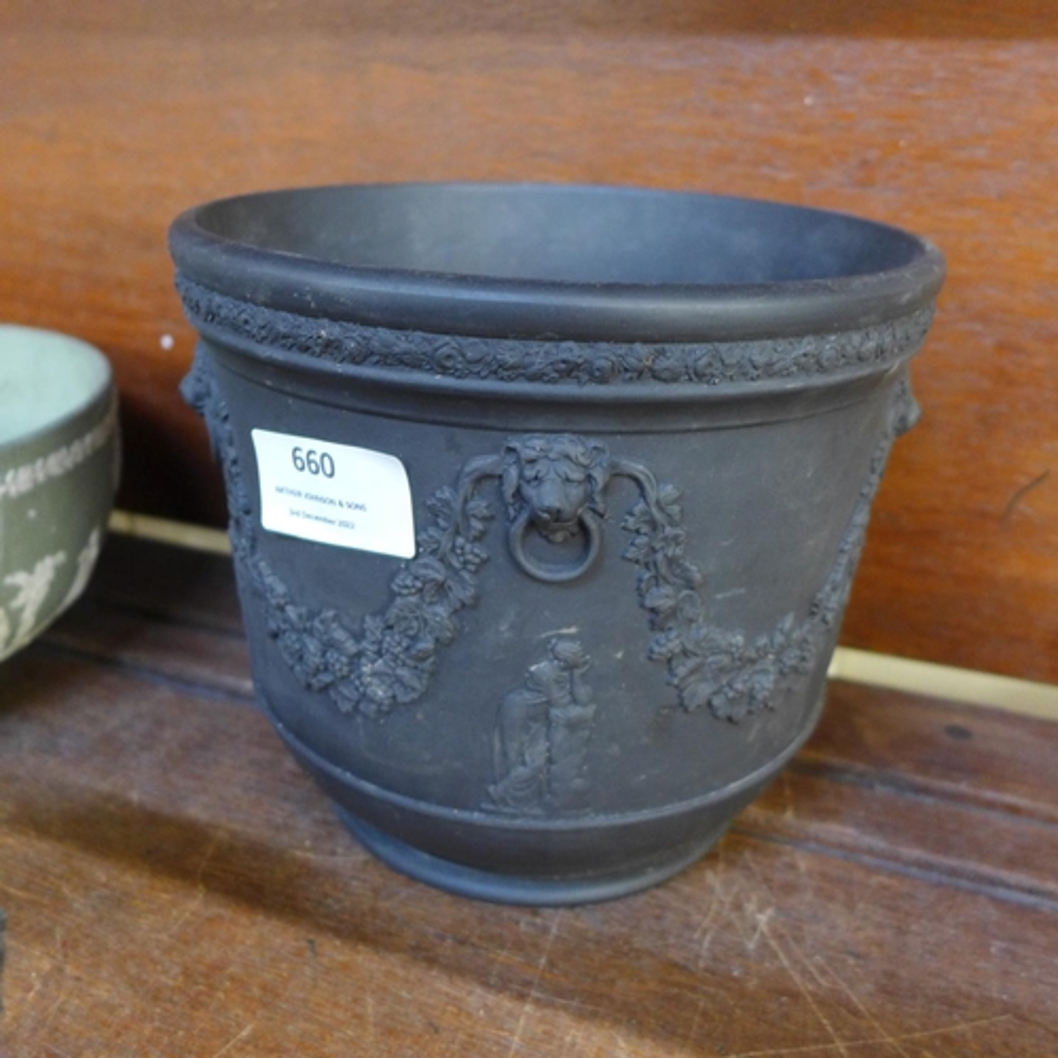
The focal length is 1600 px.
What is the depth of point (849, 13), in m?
0.575
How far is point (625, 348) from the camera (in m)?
0.406
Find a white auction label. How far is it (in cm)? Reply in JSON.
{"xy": [335, 494], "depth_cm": 45.2}
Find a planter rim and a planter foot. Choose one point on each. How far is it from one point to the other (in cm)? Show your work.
Planter rim: pixel (557, 299), depth ≈ 40.0 cm
Planter foot: pixel (525, 885), depth ≈ 52.5 cm
Offset in the image plane ≈ 17.4 cm
Depth offset = 52.5 - 40.0 = 12.5 cm
Distance = sqrt(offset in the image plane^2 + depth offset^2) = sqrt(17.4^2 + 12.5^2) = 21.4 cm
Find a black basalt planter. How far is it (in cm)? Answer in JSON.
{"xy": [546, 502], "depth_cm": 41.9}
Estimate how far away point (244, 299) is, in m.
0.434
